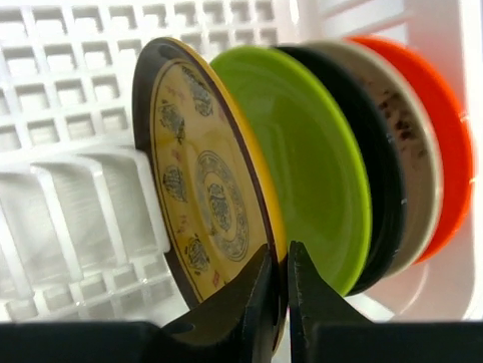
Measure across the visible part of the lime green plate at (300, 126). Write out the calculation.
Actual span ≈ 12.2 cm
Edge pixels: (260, 48), (358, 275)
Apparent span = √((358 − 260)² + (275 − 48)²) = 247 px
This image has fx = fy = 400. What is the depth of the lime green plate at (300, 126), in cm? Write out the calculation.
Depth = focal length × actual span ÷ apparent span = 400 × 12.2 ÷ 247 = 19.8 cm
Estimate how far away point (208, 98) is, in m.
0.159
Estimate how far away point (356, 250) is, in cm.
19.3
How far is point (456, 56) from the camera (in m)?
0.217
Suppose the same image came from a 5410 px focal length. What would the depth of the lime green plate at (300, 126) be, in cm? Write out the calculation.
Depth = focal length × actual span ÷ apparent span = 5410 × 12.2 ÷ 247 = 267.2 cm
